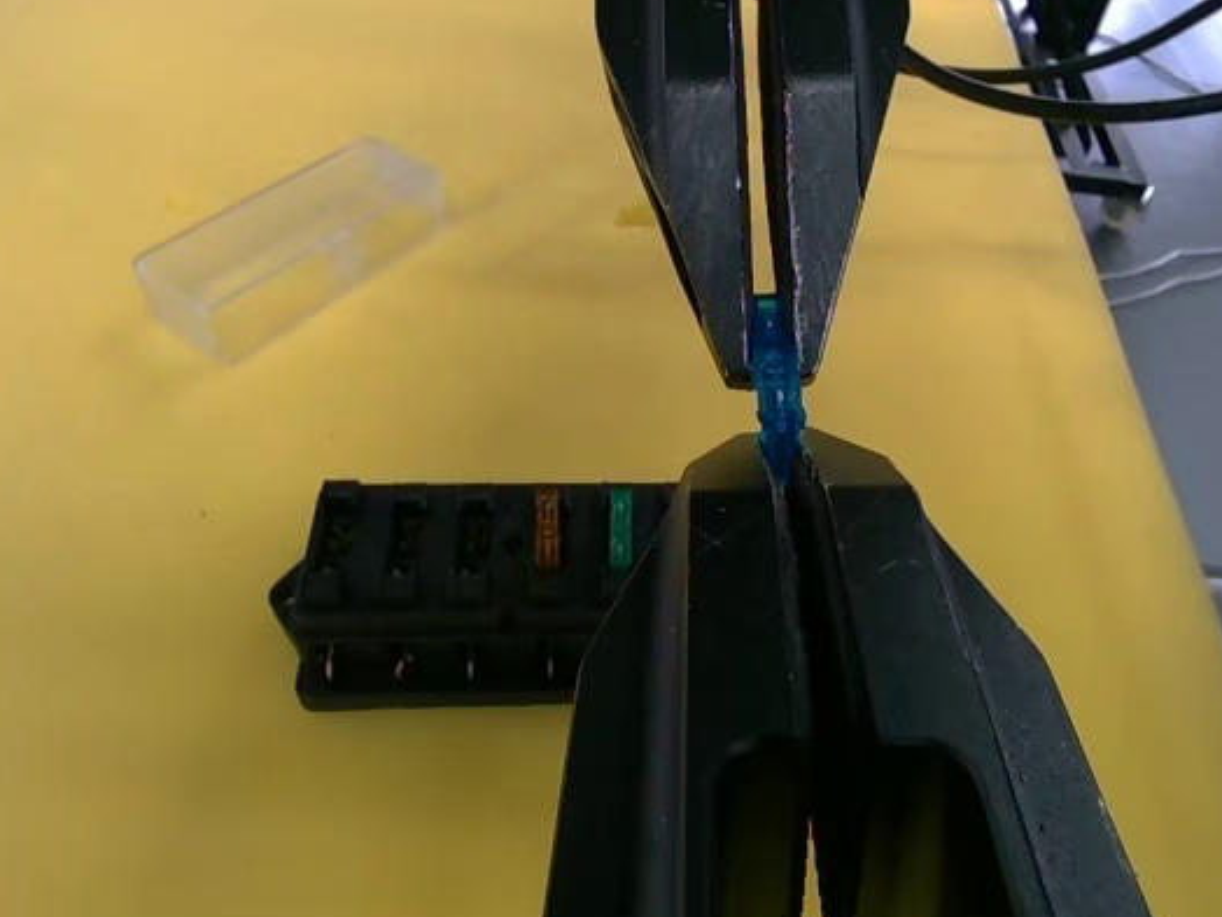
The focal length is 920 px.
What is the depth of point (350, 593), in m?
0.190
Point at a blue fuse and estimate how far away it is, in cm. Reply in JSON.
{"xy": [768, 362], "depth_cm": 8.7}
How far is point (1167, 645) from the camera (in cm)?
23.0
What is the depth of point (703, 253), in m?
0.088
